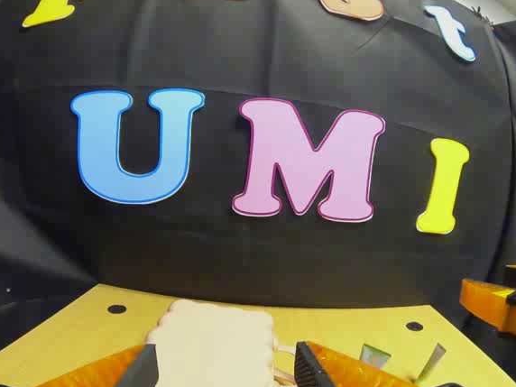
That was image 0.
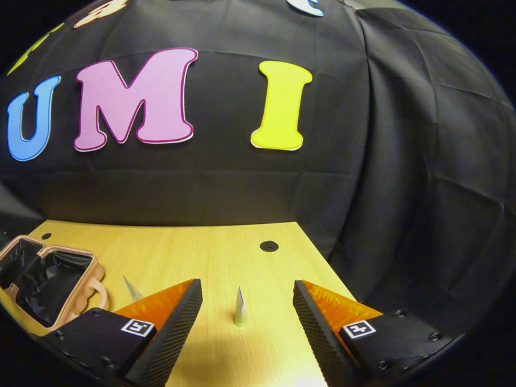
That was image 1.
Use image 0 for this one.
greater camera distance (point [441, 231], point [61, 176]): point [441, 231]
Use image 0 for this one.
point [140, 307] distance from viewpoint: 696 mm
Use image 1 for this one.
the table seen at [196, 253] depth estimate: 479 mm
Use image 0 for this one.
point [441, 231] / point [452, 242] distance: 70 mm
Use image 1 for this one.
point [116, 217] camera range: 527 mm
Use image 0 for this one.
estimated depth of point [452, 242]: 748 mm
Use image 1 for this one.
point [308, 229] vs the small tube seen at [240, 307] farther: point [308, 229]
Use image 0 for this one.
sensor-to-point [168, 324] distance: 423 mm
